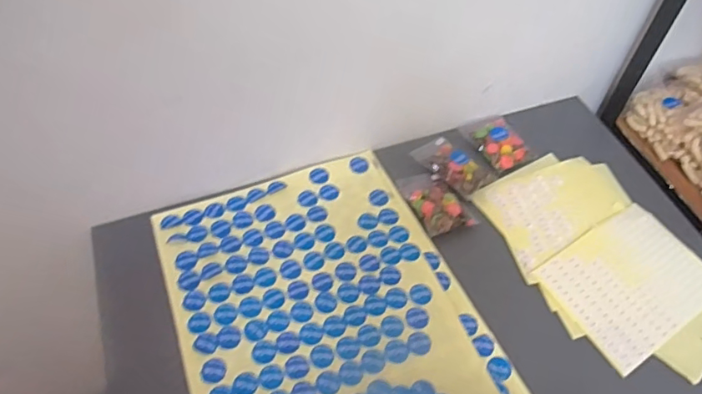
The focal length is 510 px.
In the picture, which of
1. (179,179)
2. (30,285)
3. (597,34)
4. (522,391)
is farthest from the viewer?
(179,179)

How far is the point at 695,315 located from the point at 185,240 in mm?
661

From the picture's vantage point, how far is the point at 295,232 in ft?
2.286

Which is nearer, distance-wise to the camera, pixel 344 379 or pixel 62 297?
pixel 344 379

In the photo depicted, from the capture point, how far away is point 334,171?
29.99 inches

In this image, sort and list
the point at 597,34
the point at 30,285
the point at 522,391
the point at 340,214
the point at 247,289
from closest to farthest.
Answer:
the point at 522,391
the point at 247,289
the point at 340,214
the point at 597,34
the point at 30,285

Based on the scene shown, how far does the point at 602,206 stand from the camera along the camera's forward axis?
0.703m

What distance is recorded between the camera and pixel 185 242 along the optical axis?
69.0cm

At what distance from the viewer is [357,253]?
677 millimetres

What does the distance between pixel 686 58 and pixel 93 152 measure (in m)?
1.023

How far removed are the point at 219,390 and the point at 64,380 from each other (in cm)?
55.7

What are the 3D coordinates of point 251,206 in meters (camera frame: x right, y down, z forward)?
(-0.138, 0.014, 0.723)

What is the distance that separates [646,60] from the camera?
0.744 metres

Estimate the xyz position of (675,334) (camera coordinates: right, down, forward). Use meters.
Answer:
(0.400, 0.169, 0.597)

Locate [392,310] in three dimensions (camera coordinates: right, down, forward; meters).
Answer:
(0.052, 0.142, 0.628)

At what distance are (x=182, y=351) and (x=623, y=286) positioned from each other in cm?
55.4

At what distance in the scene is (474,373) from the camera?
0.577 meters

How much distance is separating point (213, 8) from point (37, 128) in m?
0.321

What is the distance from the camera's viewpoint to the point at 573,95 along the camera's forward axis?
2.768ft

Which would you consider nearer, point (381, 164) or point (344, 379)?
point (344, 379)

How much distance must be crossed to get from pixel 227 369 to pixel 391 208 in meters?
0.299

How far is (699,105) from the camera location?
2.558 feet
